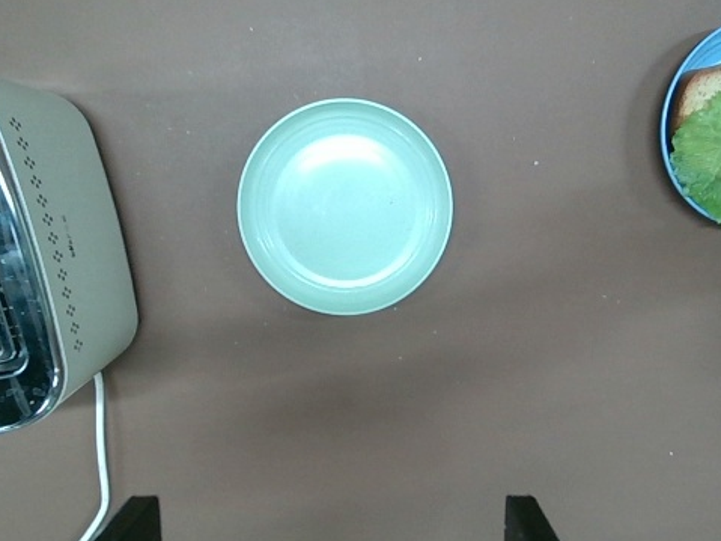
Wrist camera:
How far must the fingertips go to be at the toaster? Roughly 31.8 centimeters
